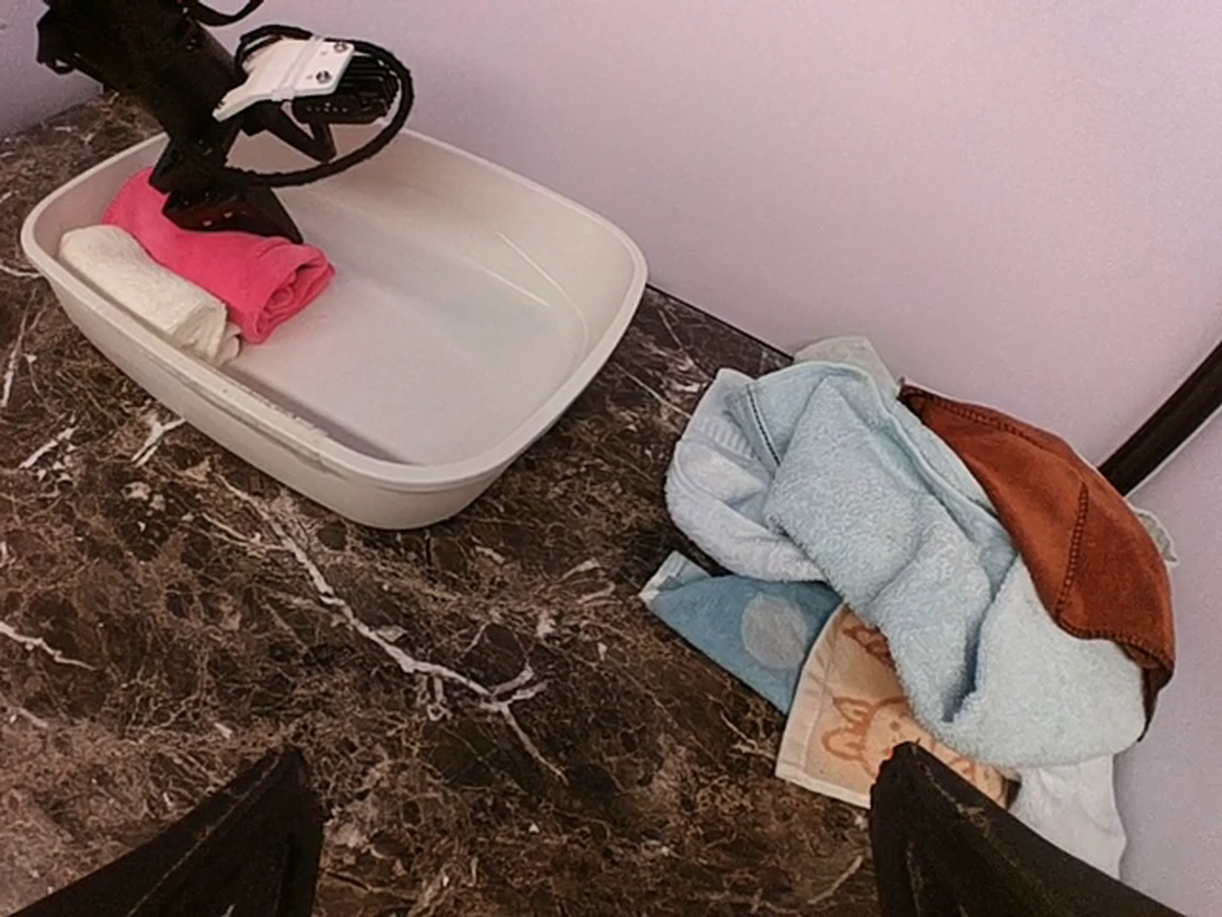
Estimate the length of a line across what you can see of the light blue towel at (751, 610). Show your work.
True span ≈ 9.2 cm
Opposite edges: (676, 554), (808, 652)
Span in pixels = √((808 - 676)² + (652 - 554)²) = 164 px
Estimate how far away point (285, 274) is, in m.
0.339
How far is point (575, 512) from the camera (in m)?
0.364
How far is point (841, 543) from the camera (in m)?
0.297
